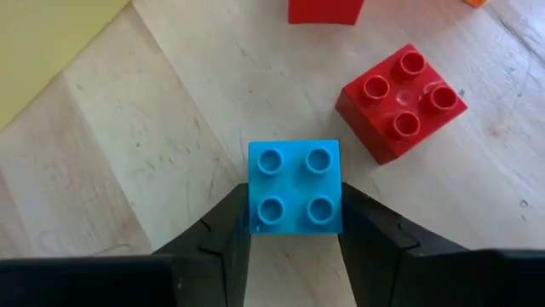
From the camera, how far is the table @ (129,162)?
About 115 mm.
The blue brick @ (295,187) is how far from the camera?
Close to 89 mm.
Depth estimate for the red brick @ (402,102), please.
92 mm from the camera.
